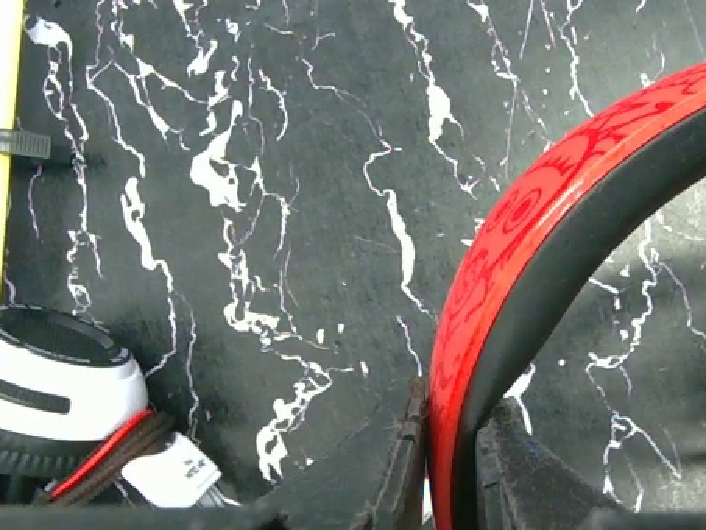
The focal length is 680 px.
Find the real distance, not the image one, between the surface at [460, 379] and the surface at [532, 116]. Measure in centimeters.
Roughly 24.1 centimetres.

Find the real distance, not the image one, between the surface at [310, 459] and the surface at [469, 484]. Measure in centimeters.
Roughly 25.3 centimetres.

Find the real distance, not the image one, between the surface at [521, 237] and the surface at [92, 162]. Measure in centimeters.
Roughly 35.0 centimetres.

Let me know the depth of the surface at [469, 484]. Measure in centimeters.
Roughly 10.7 centimetres.

How far does the camera sit from the surface at [532, 116] in centimeters?
Roughly 32.1 centimetres.

Let me know the depth of the surface at [92, 162]. Measure in centimeters.
Roughly 40.9 centimetres.

What distance is the surface at [521, 237] from the camera at in centimeters?
Roughly 10.8 centimetres.

